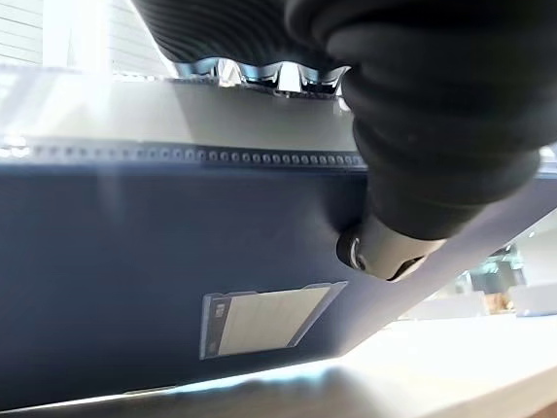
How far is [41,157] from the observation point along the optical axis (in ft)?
0.23

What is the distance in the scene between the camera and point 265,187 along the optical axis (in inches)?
3.34

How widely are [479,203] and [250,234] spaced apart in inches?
2.53

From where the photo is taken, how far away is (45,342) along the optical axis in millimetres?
125

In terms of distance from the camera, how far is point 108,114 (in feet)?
0.26

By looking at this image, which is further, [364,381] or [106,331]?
[364,381]

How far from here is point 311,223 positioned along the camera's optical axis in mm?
100

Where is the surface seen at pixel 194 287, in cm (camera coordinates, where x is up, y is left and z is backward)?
(-3.0, 3.1, -11.4)

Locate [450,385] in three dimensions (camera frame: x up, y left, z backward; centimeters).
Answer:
(-10.2, -10.0, -16.7)

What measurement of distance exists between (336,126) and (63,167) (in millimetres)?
71

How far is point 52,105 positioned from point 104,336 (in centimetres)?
9.7

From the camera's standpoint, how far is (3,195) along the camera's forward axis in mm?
71

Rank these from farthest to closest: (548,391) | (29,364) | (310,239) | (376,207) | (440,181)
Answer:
(548,391) → (29,364) → (310,239) → (376,207) → (440,181)

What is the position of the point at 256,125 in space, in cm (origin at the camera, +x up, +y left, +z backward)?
(2.3, 0.6, -8.6)

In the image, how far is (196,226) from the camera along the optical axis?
0.296 feet

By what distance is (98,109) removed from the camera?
0.257 ft

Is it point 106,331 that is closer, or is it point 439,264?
point 106,331

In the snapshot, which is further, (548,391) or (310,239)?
(548,391)

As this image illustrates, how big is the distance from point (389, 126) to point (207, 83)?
0.06 m

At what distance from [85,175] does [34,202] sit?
1.7cm

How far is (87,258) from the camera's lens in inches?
3.58

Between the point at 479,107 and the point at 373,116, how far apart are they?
0.066ft

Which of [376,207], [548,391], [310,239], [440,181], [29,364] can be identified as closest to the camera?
[440,181]
